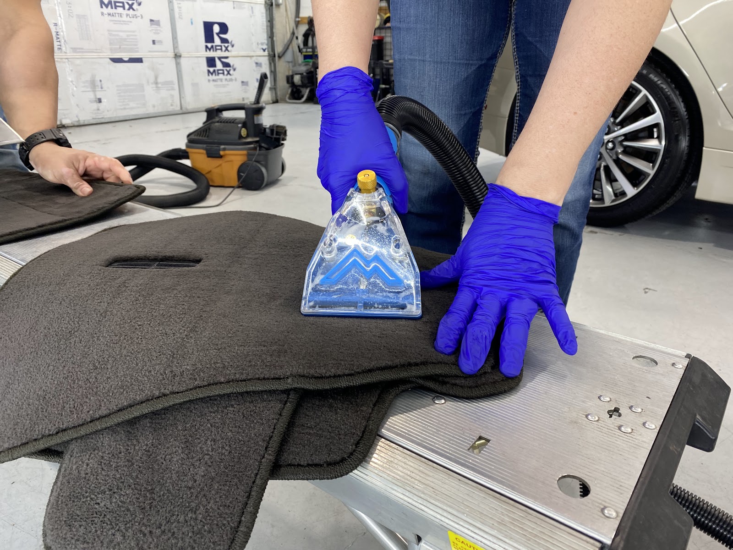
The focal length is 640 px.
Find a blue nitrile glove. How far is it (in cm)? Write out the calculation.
Pixel: (502, 282)
Edge pixels: (476, 371), (521, 196)
Span in pixels = √((521 − 476)² + (371 − 196)²) = 181 px
Real span ≈ 16.5 cm
Distance from the camera = focal length × real span ÷ span in pixels = 640 × 16.5 ÷ 181 = 58.3 cm
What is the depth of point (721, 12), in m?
1.138
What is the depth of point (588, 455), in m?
0.472
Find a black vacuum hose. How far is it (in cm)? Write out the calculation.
Pixel: (437, 145)
Edge pixels: (391, 95), (484, 196)
Span in pixels = √((484 − 391)² + (196 − 95)²) = 137 px
Real span ≈ 14.9 cm
Distance from the camera = focal length × real span ÷ span in pixels = 640 × 14.9 ÷ 137 = 69.6 cm
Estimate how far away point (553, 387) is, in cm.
53.4
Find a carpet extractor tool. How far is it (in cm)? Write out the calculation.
Pixel: (377, 230)
Edge pixels: (338, 314), (439, 120)
Span in pixels = √((439 − 338)² + (314 − 120)²) = 219 px
Real span ≈ 20.2 cm
Distance from the camera = focal length × real span ÷ span in pixels = 640 × 20.2 ÷ 219 = 59.0 cm
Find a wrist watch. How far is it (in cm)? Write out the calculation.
Pixel: (39, 140)
Edge pixels: (18, 154), (63, 133)
Span in pixels = √((63 − 18)² + (154 − 133)²) = 50 px
Real span ≈ 7.2 cm
Distance from the camera = focal length × real span ÷ span in pixels = 640 × 7.2 ÷ 50 = 92.2 cm
